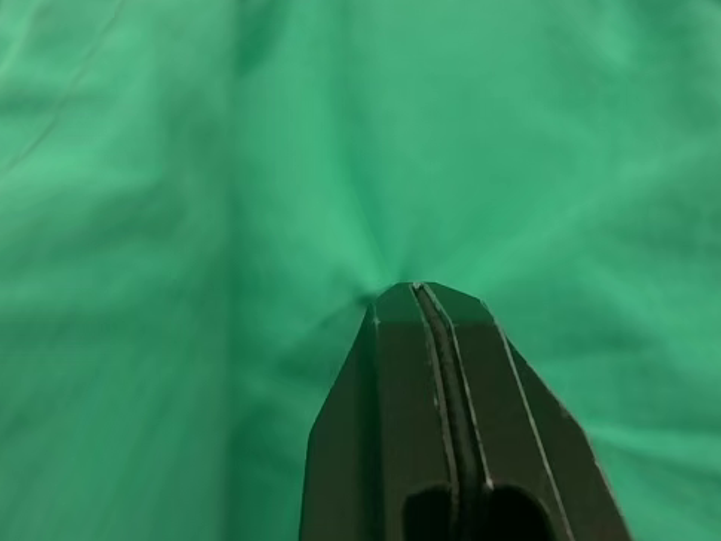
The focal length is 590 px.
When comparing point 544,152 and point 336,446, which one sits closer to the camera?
point 336,446

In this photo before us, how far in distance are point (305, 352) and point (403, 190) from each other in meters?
0.035

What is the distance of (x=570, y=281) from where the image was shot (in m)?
0.098

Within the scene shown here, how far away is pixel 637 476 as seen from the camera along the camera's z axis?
0.087 meters

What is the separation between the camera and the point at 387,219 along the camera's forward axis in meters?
0.105

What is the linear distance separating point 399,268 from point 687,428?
0.167 ft

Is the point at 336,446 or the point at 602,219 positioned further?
the point at 602,219

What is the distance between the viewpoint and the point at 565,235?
0.101m

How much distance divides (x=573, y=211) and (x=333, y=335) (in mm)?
47

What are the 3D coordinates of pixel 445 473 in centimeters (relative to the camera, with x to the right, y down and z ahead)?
(0.8, 2.0, 5.9)

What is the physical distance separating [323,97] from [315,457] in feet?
0.237

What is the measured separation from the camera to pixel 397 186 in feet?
0.352

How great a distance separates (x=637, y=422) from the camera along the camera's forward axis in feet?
0.297

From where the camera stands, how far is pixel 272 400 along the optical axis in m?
0.090

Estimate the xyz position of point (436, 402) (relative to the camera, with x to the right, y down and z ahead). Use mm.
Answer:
(8, 14, 65)

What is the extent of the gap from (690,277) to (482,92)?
0.164ft

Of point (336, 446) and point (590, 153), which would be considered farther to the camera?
point (590, 153)

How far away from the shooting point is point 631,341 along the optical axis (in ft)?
0.307

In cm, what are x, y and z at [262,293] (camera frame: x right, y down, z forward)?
(-1.6, 0.4, 9.7)

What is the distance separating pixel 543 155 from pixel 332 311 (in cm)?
4.9

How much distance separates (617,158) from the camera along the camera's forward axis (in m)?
0.107
